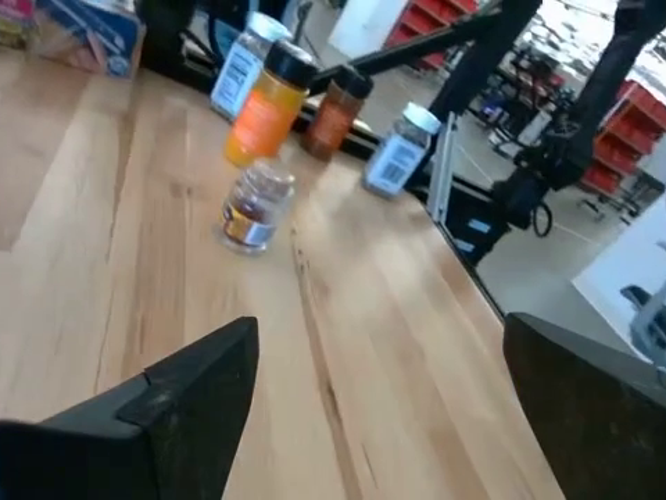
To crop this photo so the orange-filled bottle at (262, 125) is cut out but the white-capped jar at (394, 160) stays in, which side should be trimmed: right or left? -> Left.
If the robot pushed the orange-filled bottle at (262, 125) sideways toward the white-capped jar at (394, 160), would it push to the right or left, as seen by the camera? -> Right.
